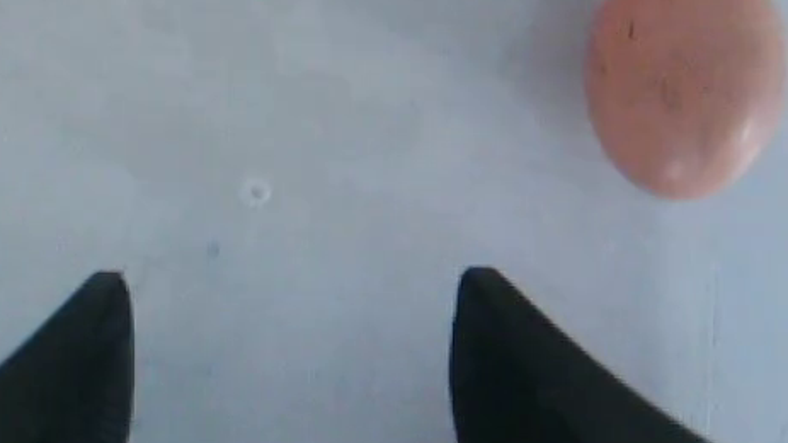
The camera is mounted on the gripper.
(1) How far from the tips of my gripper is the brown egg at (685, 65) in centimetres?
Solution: Approximately 11.3 centimeters
